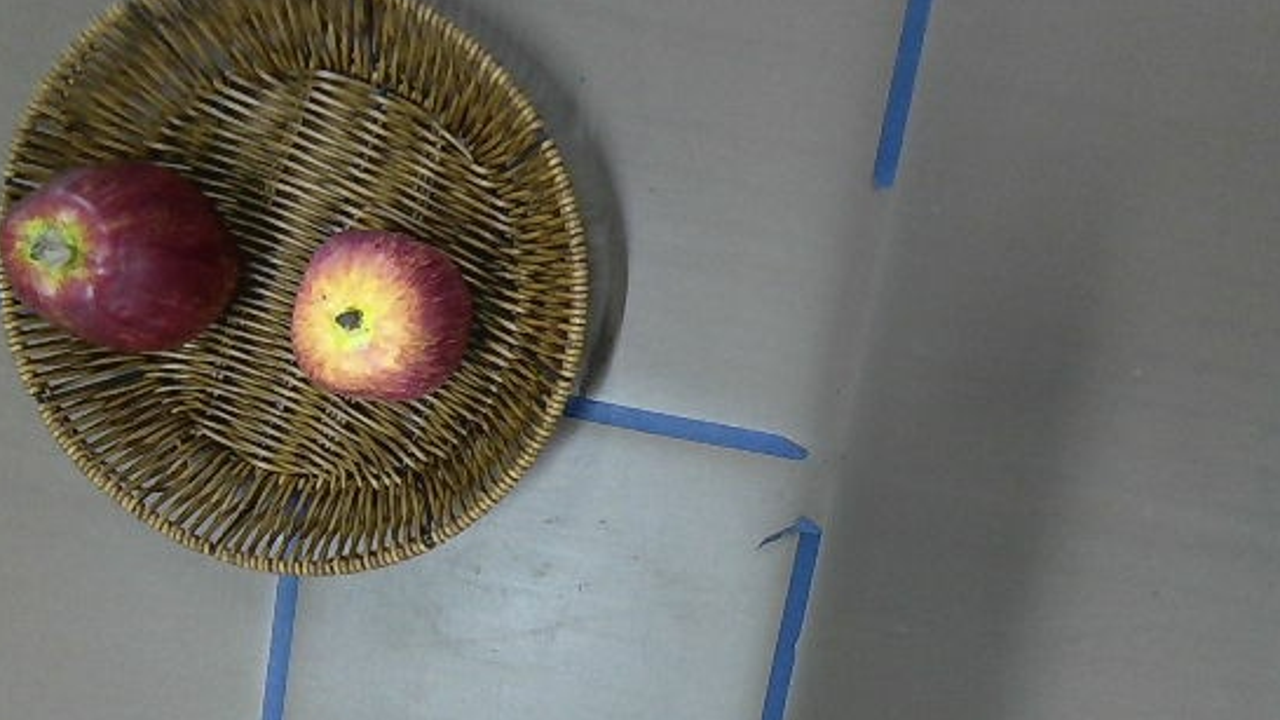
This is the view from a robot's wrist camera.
If someone blew on the apple from the side facing away from the middle of the photo, which way would it drift in the image, left or right? -> right
Hooking the apple and towing it leftward across the picture would take it which way, away from the centre or toward the centre? -> away from the centre
